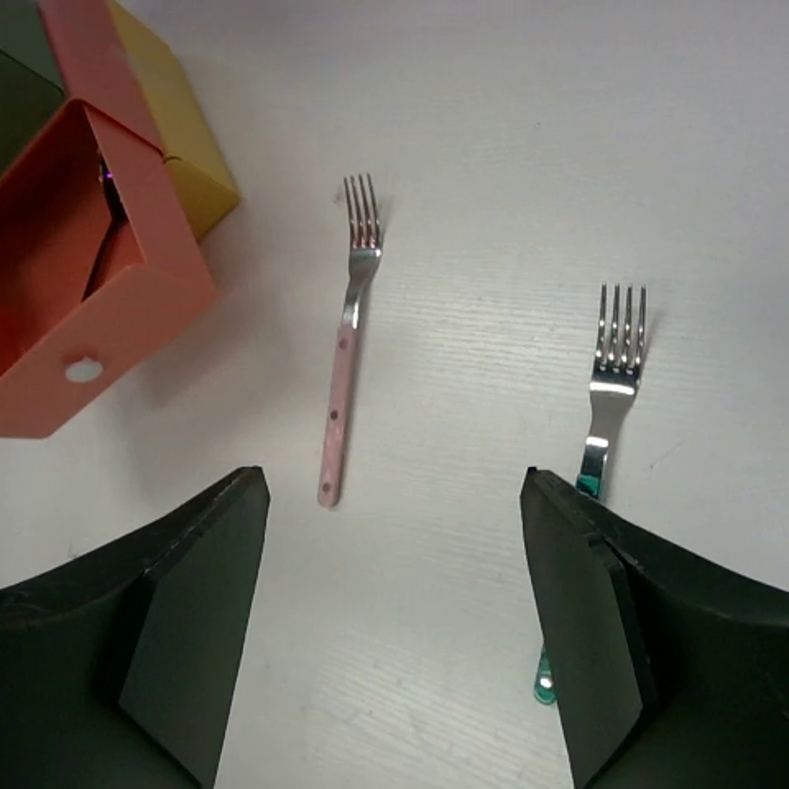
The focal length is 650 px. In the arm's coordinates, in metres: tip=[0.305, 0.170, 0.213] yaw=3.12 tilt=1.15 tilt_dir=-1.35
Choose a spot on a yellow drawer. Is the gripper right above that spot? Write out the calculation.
Yellow drawer: pixel (181, 148)
Going straight down, the gripper lands at: (598, 517)
Offset right in the image ≈ -0.254 m
Offset up in the image ≈ 0.260 m
Image right, in the arm's axes = (cos(yaw), sin(yaw)) = (cos(3.12), sin(3.12)) = (-1.000, 0.022)
Image up, in the arm's axes = (-sin(yaw), cos(yaw)) = (-0.022, -1.000)
Move = offset right · image right + offset up · image up = -0.254 · (-1.000, 0.022) + 0.260 · (-0.022, -1.000) = (0.248, -0.266) m
Target = tip + move = (0.305, 0.170) + (0.248, -0.266) = (0.553, -0.096) m
Distance to move = √(0.248² + (-0.266)²) = 0.364 m
Lined up (within 0.02 m)? 0.364 ≥ 0.02, so no
